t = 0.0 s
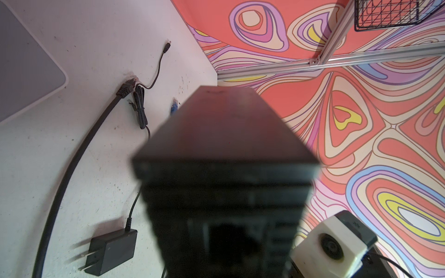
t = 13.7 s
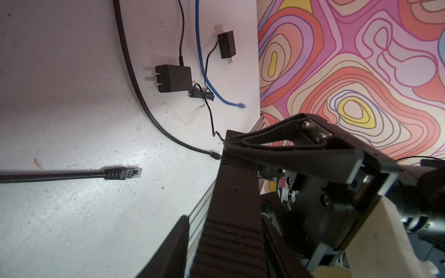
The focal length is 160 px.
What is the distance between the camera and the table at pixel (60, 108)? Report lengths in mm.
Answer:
144 millimetres
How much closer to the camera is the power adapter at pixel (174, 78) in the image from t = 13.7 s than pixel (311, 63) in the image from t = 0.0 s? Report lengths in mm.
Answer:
439 millimetres
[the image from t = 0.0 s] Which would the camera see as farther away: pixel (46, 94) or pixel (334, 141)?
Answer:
pixel (334, 141)
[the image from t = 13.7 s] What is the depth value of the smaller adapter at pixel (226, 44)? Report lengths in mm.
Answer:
363 millimetres
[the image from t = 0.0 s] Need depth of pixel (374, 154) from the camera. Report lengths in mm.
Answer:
588 millimetres
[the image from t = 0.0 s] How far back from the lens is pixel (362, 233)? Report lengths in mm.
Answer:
136 millimetres
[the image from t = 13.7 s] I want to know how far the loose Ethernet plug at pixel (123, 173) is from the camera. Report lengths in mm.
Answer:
191 millimetres
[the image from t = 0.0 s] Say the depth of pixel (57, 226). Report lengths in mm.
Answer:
164 millimetres
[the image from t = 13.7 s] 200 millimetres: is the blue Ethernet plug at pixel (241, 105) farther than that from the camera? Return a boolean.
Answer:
true
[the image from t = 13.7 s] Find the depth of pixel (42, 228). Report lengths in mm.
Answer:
141 millimetres
